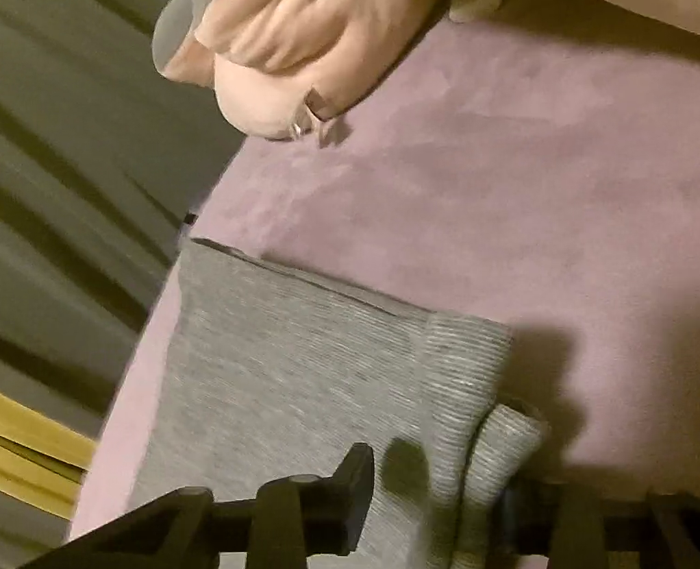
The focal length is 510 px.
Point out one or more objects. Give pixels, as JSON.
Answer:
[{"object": "pants", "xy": [298, 393]}]

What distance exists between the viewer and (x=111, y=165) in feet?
3.51

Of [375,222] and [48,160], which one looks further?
[48,160]

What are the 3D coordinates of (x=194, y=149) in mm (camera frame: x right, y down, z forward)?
(-389, -334, 1180)

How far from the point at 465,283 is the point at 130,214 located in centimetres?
109.3

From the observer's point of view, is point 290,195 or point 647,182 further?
point 290,195

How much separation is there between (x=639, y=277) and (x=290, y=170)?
0.28m

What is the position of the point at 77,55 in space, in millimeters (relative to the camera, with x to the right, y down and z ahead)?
(-659, -542, 978)

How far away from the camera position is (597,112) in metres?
0.19

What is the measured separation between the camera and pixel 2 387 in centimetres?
94.2

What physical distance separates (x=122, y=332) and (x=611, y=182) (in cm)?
116.9

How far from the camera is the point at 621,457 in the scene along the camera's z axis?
0.392 ft

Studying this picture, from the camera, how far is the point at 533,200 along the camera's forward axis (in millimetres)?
189

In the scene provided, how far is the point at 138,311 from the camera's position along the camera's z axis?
1149 millimetres

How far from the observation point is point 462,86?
26.6 centimetres

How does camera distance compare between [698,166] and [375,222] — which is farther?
[375,222]

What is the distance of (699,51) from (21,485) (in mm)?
1367

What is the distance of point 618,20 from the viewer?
0.20 metres
